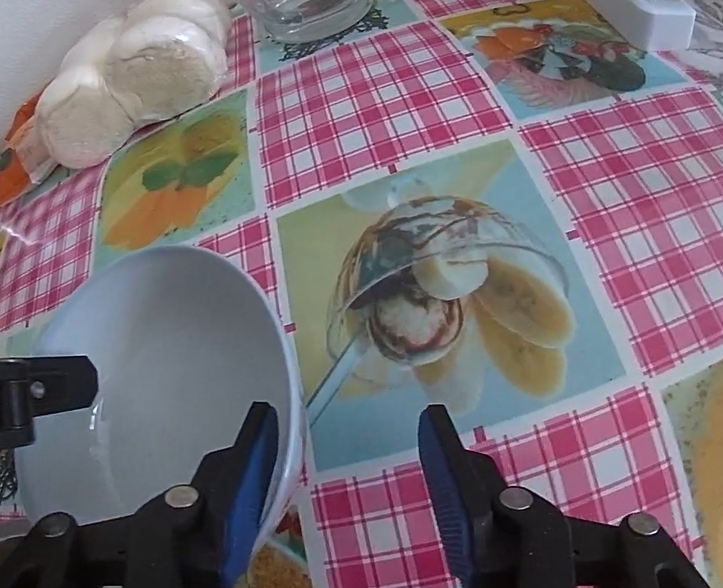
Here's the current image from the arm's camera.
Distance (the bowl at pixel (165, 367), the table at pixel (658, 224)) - 200 millimeters
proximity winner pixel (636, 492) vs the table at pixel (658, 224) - Pixel (636, 492)
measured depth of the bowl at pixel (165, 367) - 144 millimeters
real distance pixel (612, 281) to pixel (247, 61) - 282 millimeters
